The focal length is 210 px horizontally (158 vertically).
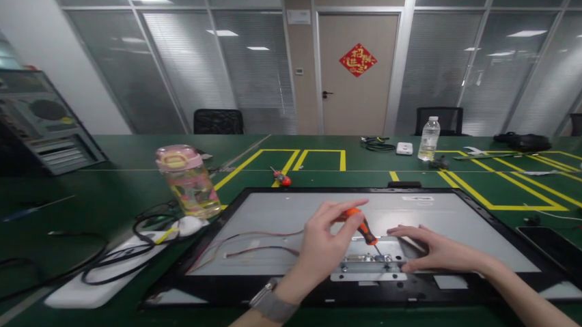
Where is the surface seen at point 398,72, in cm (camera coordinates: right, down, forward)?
(140.3, -159.7, 251.6)

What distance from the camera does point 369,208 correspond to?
48.8cm

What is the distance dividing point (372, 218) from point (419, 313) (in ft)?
0.760

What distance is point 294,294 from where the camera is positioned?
0.764ft

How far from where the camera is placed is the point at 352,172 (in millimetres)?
725

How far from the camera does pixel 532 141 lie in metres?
0.753

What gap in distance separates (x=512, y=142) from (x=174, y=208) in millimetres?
1388

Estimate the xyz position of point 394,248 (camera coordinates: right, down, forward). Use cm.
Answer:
(17.6, 19.4, 32.4)

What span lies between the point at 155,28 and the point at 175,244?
11.854ft

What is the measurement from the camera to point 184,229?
480 millimetres

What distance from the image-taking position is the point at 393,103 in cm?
278.9

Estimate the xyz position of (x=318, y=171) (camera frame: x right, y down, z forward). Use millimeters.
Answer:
(106, 36, 764)

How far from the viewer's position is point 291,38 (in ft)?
8.571

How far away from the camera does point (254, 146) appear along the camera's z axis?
1159 millimetres

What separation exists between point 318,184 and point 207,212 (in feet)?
0.972

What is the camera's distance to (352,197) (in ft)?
1.825

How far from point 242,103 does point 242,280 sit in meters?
7.773

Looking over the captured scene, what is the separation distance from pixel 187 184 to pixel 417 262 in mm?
468
